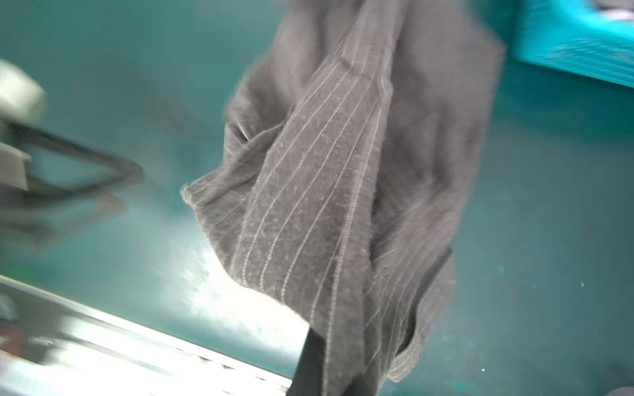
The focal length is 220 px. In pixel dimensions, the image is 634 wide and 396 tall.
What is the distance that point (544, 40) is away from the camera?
0.854ft

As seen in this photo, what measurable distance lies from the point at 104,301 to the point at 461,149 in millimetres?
556

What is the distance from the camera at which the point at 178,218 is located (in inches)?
12.95

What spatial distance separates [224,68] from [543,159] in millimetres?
480

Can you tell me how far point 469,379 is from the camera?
29.7 centimetres

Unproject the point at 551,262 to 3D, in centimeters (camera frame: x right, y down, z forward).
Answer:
(31.5, 8.9, 30.2)

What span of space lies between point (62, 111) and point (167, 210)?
0.23m

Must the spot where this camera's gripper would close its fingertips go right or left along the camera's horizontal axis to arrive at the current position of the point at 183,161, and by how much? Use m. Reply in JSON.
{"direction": "left", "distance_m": 0.203}

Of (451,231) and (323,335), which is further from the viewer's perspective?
(451,231)

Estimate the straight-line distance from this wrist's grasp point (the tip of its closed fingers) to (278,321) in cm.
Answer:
25.6

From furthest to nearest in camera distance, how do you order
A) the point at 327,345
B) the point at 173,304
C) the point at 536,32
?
the point at 173,304 → the point at 536,32 → the point at 327,345

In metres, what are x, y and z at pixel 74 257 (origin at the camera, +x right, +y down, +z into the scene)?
(-0.369, 0.091, 0.332)

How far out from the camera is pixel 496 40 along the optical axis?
1.049 ft

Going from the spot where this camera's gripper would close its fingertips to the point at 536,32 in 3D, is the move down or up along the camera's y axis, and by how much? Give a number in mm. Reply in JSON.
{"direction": "up", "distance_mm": 231}

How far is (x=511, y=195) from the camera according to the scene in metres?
0.31

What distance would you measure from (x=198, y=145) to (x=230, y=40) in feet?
0.53

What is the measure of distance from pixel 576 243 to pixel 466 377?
0.744 feet

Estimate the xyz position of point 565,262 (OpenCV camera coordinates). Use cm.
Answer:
(33.3, 8.9, 30.1)

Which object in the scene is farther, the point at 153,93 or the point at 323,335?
the point at 153,93

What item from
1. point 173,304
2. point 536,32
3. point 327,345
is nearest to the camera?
point 327,345

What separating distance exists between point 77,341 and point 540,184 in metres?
0.69

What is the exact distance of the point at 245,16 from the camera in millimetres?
344

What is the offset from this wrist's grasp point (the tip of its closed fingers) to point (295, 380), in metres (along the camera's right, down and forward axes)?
(-0.006, 0.001, -0.030)

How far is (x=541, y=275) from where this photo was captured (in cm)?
30.1

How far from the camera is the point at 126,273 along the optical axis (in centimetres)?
32.8

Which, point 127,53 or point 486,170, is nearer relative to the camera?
point 486,170

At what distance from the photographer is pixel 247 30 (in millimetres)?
343
